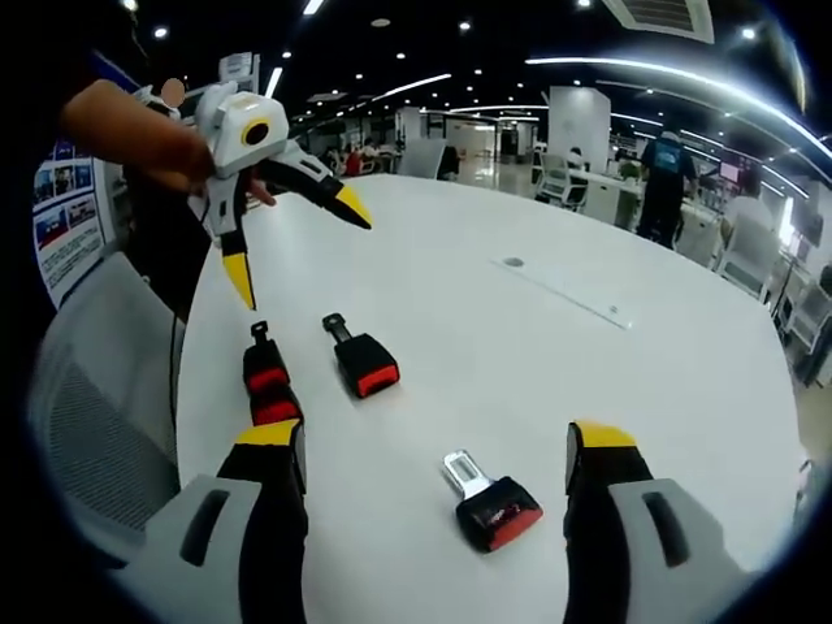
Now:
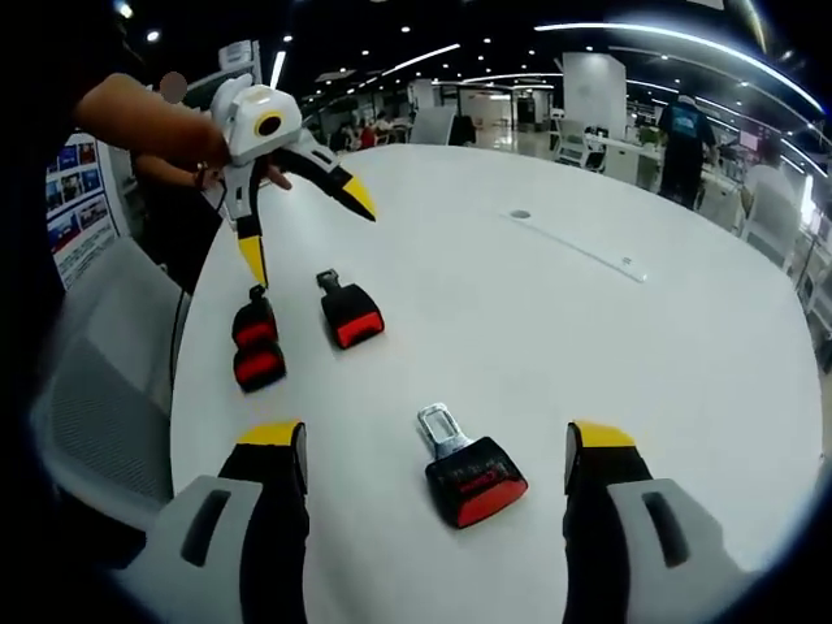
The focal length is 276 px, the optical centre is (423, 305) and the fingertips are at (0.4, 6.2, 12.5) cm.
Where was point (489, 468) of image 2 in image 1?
[510, 502]
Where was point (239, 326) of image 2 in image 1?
[250, 370]
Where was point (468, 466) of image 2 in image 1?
[492, 501]
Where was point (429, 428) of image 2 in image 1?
[454, 472]
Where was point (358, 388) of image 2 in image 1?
[380, 437]
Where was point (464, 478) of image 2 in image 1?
[489, 512]
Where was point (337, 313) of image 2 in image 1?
[352, 363]
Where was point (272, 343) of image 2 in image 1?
[286, 389]
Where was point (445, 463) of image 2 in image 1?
[472, 501]
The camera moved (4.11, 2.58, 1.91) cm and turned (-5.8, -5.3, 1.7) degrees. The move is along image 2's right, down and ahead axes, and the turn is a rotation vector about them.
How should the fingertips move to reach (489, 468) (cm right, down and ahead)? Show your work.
In image 1: (510, 502)
Lens distortion: too large to triangulate
Depth ≈ 13.4 cm
Right of the camera ≈ 3.7 cm
Down from the camera ≈ 9.3 cm
From the fingertips = (right, down, depth) - fingertips = (3.7, 9.3, 13.4) - (0.4, 6.2, 12.5) = (3.3, 3.1, 0.9) cm
Is that point where the fingertips would close? no
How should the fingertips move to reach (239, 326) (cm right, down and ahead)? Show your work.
In image 1: (250, 370)
Lens distortion: too large to triangulate
Depth ≈ 25.0 cm
Right of the camera ≈ -20.0 cm
Down from the camera ≈ 2.3 cm
From the fingertips = (right, down, depth) - fingertips = (-20.0, 2.3, 25.0) - (0.4, 6.2, 12.5) = (-20.4, -3.9, 12.5) cm
Is that point where the fingertips would close? no
